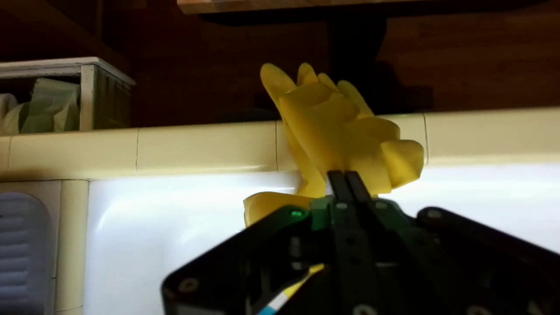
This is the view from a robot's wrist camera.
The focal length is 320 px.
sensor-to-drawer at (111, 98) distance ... 0.54 meters.
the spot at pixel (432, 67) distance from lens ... 1.24 meters.
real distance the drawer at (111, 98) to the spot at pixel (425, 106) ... 0.99 meters.
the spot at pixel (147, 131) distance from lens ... 0.35 meters.
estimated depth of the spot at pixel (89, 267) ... 0.37 meters.
